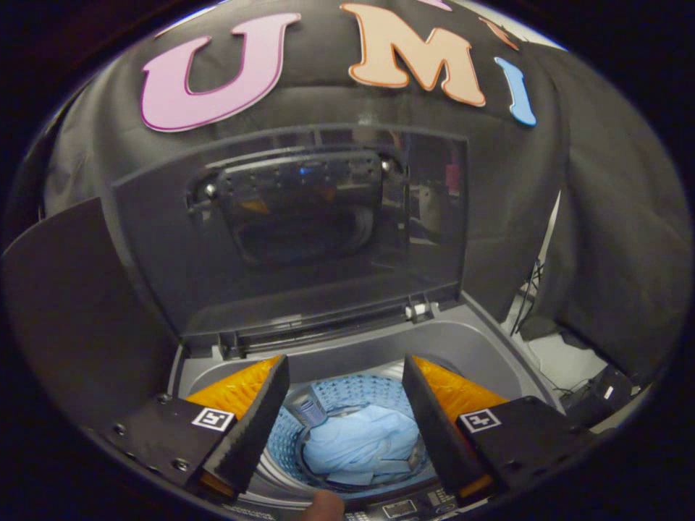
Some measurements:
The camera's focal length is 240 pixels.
**Question:** Can you tell how far the spot at pixel (x=160, y=251) is from the camera in cm?
**Answer:** 17.4

**Question:** what's the real distance the spot at pixel (x=436, y=422) to the spot at pixel (x=244, y=305)
I need it in cm.
**Answer:** 21.1

**Question:** Which sits closer to the camera, the spot at pixel (x=447, y=402) or the spot at pixel (x=494, y=210), in this frame?
**Answer:** spot at pixel (x=447, y=402)

**Question:** what depth is the spot at pixel (x=436, y=422) at
I need it in cm.
**Answer:** 6.9

**Question:** How far back from the lens is the spot at pixel (x=410, y=285) in cm?
**Answer:** 25.9

**Question:** Which is the far one, the spot at pixel (x=244, y=305) or the spot at pixel (x=531, y=289)?
**Answer:** spot at pixel (x=531, y=289)

